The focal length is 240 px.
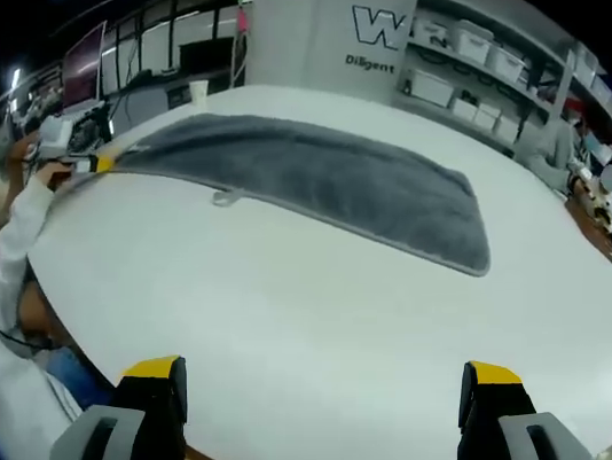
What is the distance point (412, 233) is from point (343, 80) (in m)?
2.633

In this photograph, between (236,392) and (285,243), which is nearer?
(236,392)

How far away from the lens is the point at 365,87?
7.506 ft

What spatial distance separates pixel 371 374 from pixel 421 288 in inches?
4.44

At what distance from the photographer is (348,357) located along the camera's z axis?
175 mm

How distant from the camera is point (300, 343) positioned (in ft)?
0.598

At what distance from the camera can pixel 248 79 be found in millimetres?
2420

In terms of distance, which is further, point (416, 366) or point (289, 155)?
point (289, 155)

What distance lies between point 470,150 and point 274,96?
74.9 centimetres

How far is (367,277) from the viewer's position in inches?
9.43

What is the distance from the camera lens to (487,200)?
41.8 centimetres

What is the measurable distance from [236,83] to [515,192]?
2834 millimetres

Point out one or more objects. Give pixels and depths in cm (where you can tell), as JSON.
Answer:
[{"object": "towel", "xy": [315, 179], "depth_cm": 35.4}, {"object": "white sleeve", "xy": [6, 265]}, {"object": "table", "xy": [315, 334], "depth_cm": 18.9}]

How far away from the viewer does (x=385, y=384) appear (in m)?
0.158

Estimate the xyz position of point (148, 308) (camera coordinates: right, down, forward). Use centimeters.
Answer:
(-15.1, 7.0, 18.7)

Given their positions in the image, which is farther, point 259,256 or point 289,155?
point 289,155

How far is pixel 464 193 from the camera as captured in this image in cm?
39.9

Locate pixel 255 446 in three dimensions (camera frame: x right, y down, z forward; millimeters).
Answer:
(-38, 148, 115)
